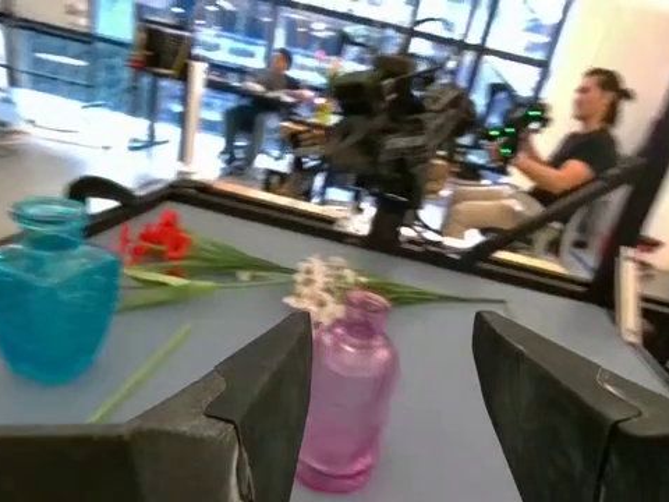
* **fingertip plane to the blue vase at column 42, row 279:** 17.1 cm
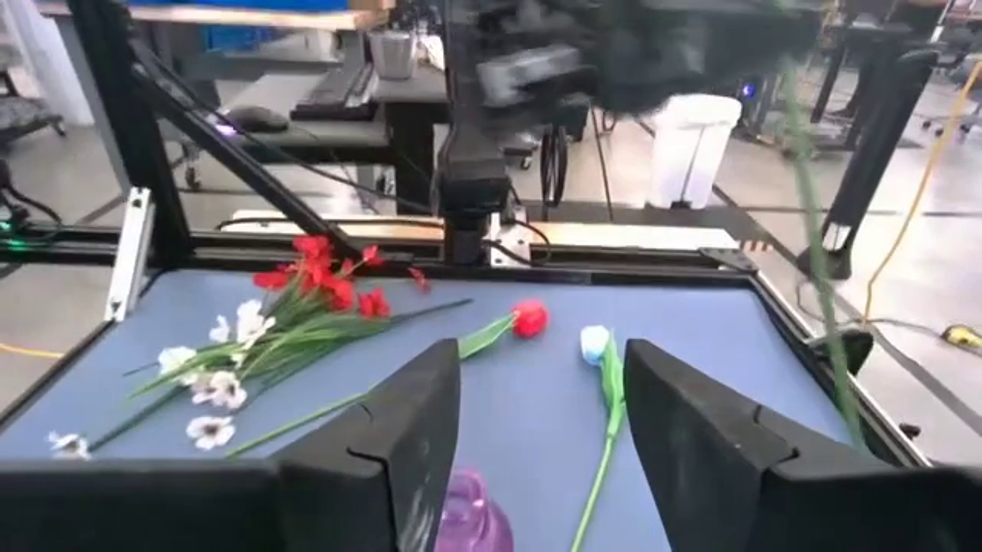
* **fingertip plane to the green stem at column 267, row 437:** 23.4 cm
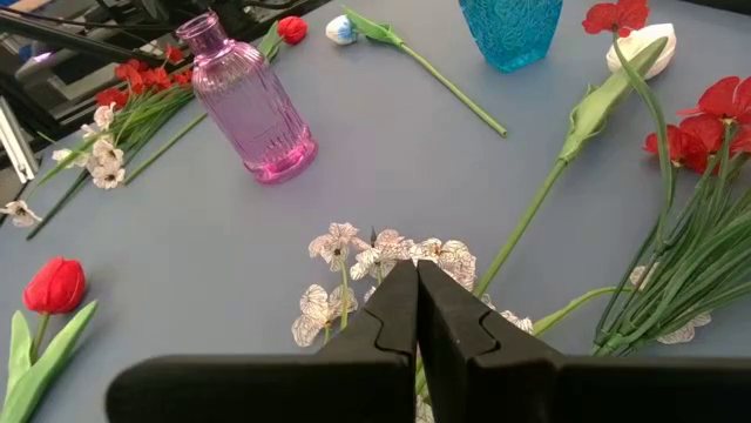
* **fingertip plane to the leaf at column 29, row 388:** 9.2 cm
